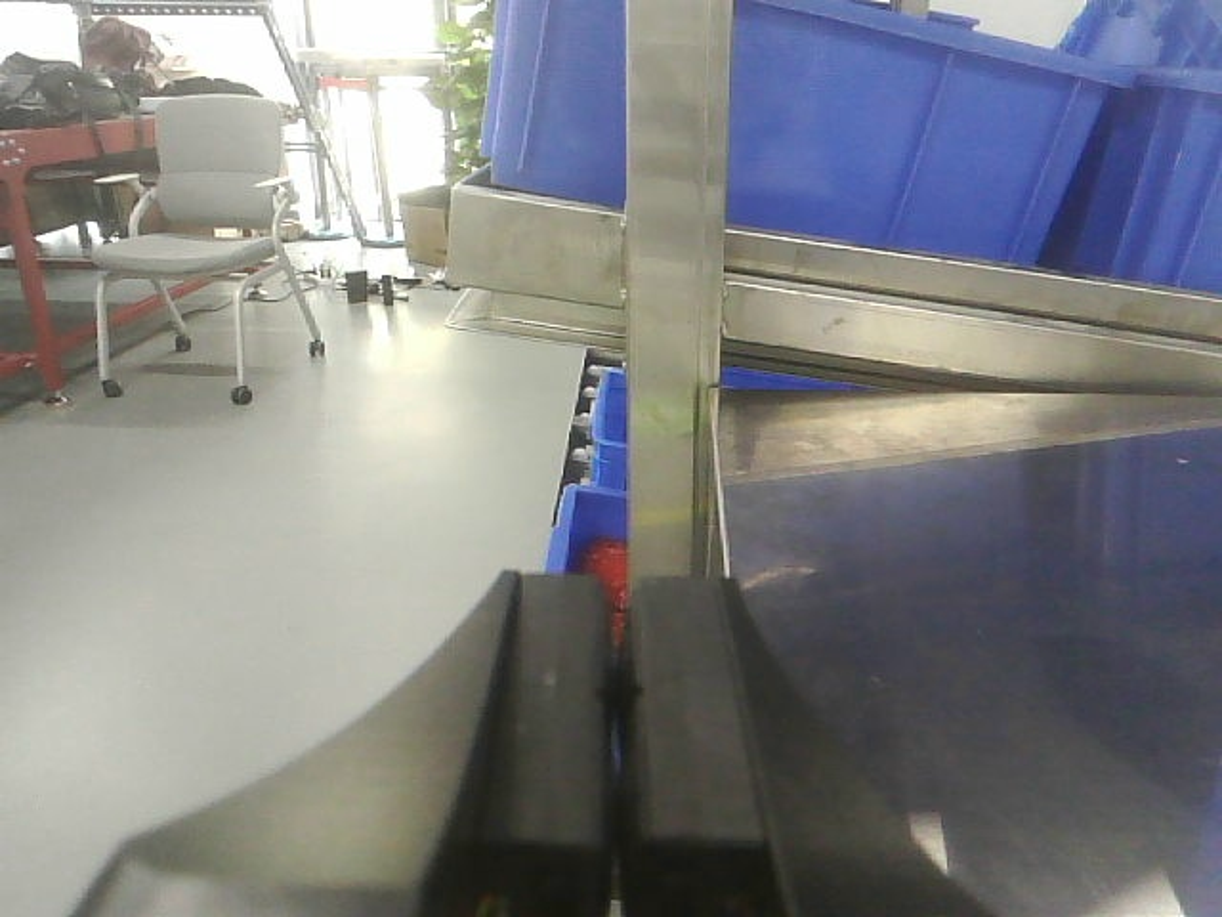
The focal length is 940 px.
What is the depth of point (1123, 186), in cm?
70.4
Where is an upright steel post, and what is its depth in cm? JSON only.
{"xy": [674, 287], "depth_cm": 60.4}
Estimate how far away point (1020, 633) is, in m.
0.369
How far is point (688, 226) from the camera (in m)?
0.590
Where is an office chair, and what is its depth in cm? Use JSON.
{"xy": [210, 191], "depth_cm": 280.9}
